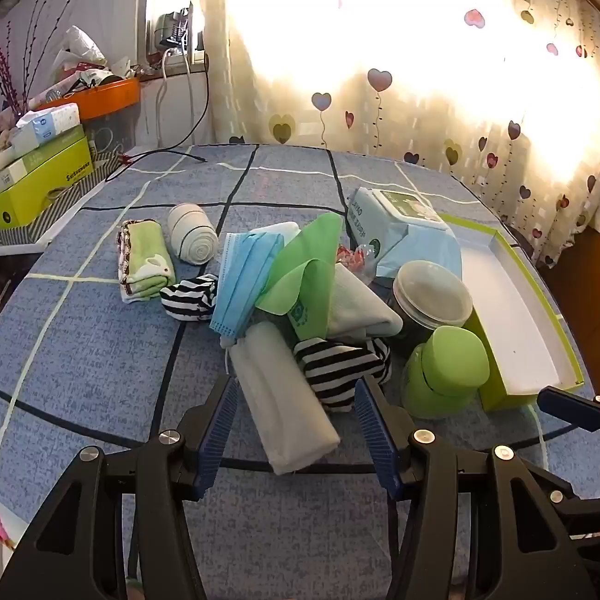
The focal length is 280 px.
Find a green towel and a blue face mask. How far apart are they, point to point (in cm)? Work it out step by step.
Green towel: pixel (145, 265), depth: about 23.6 cm
Blue face mask: pixel (248, 257), depth: about 20.3 cm
Gap in the image plane: about 10.4 cm
Depth gap = 23.6 - 20.3 = 3.3 cm
Straight-line distance = sqrt(gap in the image plane^2 + depth gap^2) = sqrt(10.4^2 + 3.3^2) = 10.9 cm
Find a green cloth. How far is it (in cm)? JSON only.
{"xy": [299, 284], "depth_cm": 17.4}
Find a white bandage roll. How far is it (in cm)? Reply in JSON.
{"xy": [194, 238], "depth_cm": 25.6}
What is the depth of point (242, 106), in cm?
53.0
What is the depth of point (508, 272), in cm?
33.3
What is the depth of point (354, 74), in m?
0.505
